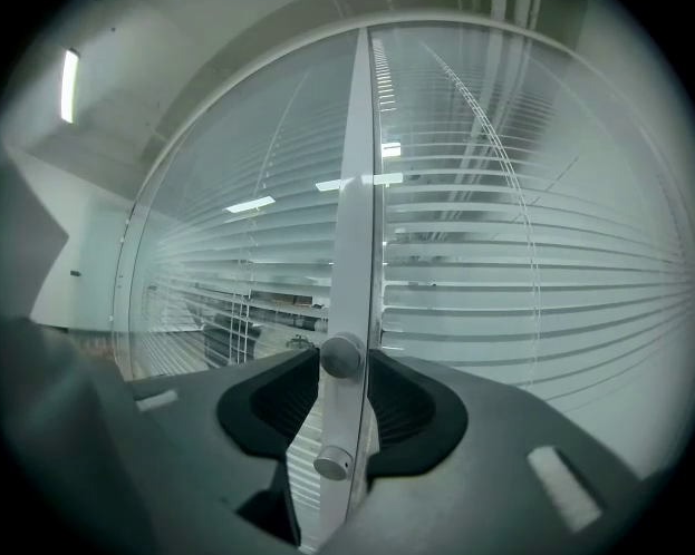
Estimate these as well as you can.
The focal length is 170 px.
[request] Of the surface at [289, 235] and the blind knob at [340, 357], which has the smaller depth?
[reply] The blind knob at [340, 357]
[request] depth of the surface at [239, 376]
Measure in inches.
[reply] 2.5 in
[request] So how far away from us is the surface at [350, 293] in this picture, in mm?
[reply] 133 mm
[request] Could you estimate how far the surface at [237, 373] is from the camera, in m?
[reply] 0.065 m
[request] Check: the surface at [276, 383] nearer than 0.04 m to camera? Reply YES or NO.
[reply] NO
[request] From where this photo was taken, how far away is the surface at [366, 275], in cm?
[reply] 13.2 cm
